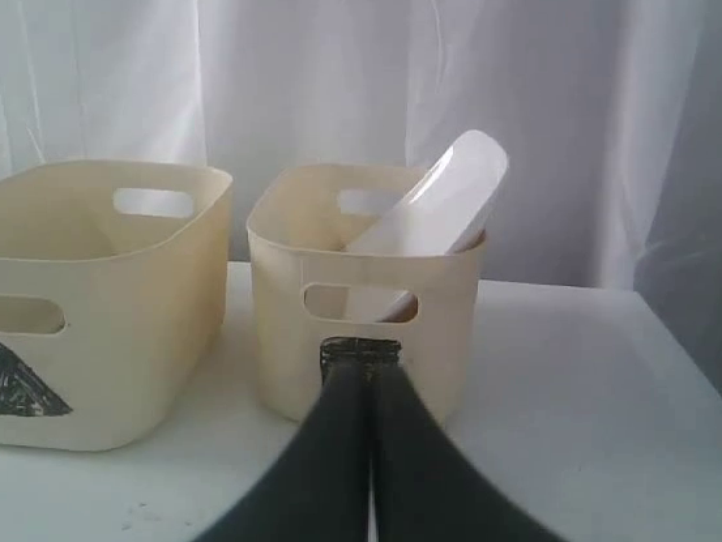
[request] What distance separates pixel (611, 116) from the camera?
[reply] About 738 millimeters from the camera.
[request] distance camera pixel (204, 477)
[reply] About 434 millimeters from the camera.
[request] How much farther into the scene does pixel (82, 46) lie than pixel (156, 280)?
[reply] Around 329 millimeters deeper.
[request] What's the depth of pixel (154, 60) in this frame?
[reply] I'd estimate 770 millimeters.
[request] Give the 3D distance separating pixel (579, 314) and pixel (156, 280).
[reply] roughly 443 millimeters
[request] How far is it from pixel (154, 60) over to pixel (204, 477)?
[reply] approx 535 millimeters
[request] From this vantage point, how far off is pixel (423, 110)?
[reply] That's 757 millimeters.
